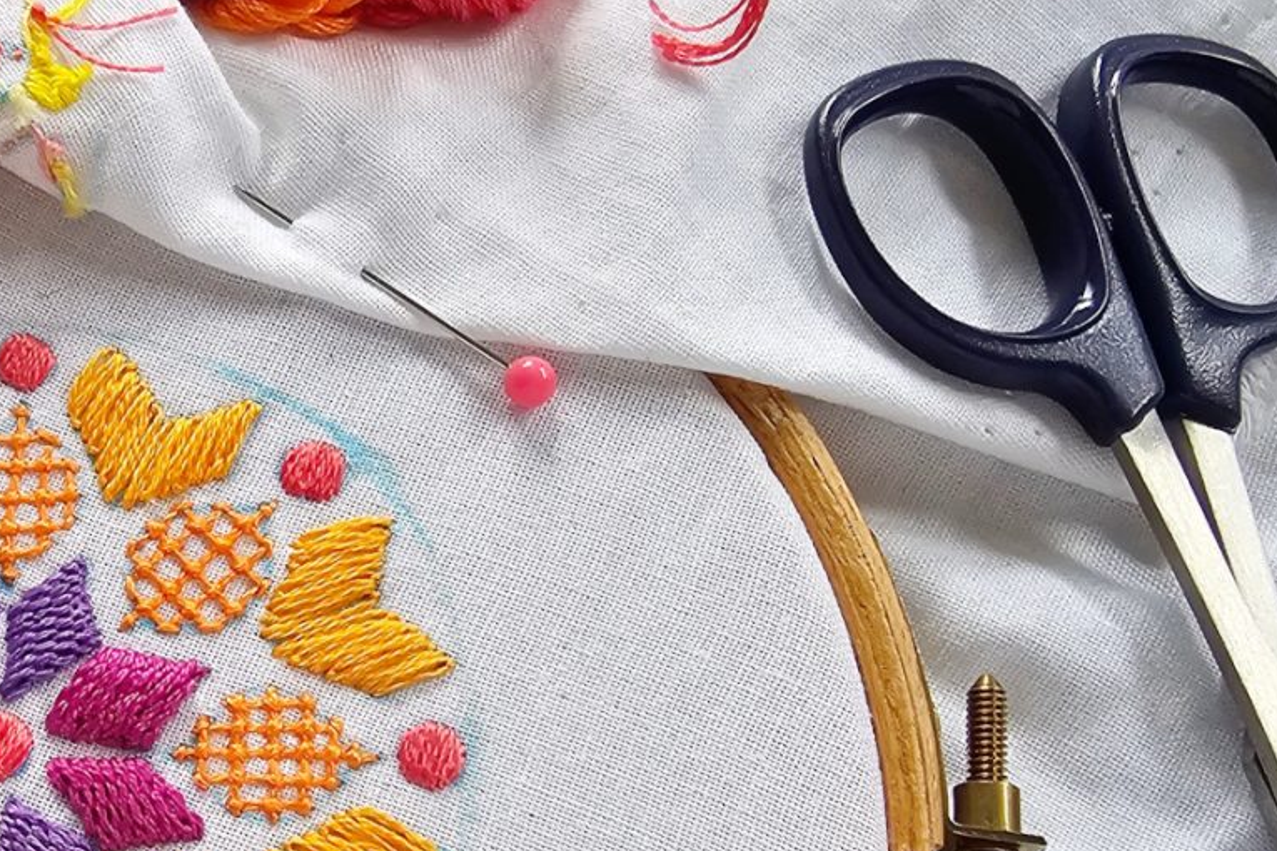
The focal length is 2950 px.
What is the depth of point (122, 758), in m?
0.24
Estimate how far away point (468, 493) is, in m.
0.24
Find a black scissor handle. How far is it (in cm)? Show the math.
Location: (1144, 247)
Endpoints: (1152, 35), (1239, 419)
Span in the image = sqrt((1239 - 1152)^2 + (419 - 35)^2) = 394 px
True span ≈ 3.4 cm
Distance = focal length * true span / span in the image = 2950 * 3.4 / 394 = 25.5 cm
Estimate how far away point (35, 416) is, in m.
0.25
